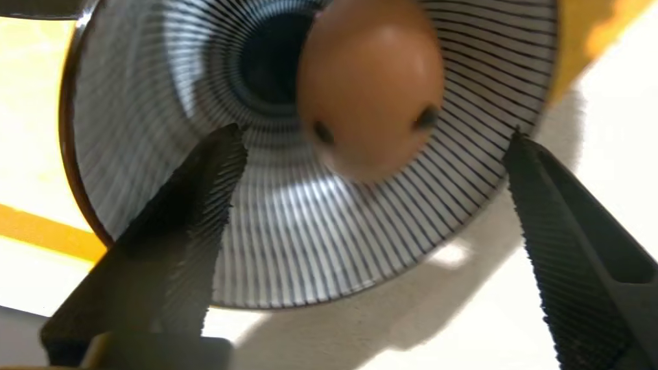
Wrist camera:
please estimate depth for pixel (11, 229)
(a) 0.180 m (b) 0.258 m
a
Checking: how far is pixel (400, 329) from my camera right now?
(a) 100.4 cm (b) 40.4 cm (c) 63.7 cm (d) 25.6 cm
d
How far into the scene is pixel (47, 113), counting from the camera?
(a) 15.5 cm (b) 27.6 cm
a
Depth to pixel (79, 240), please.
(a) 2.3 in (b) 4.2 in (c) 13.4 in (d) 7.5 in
d
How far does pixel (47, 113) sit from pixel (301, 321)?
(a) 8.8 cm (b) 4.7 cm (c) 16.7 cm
c
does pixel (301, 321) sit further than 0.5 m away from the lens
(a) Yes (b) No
b
